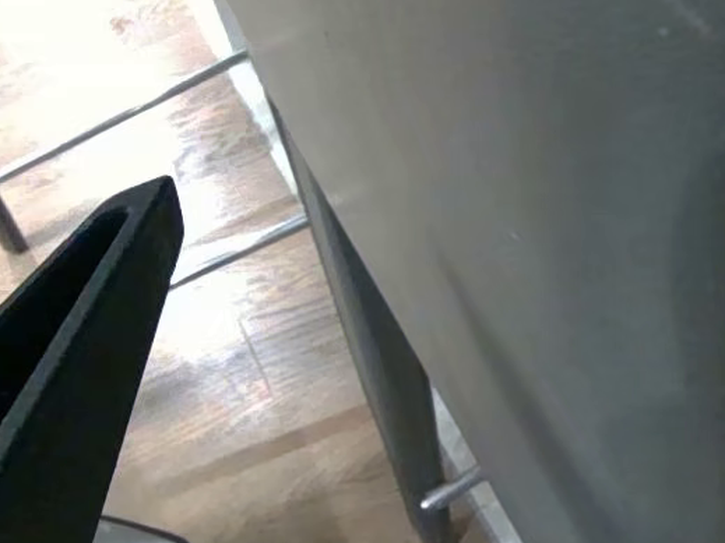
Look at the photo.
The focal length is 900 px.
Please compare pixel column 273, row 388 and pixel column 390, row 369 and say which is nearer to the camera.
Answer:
Pixel column 390, row 369
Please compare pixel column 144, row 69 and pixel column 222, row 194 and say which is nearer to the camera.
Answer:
Pixel column 222, row 194
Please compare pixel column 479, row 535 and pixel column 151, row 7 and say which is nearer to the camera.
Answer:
Pixel column 479, row 535
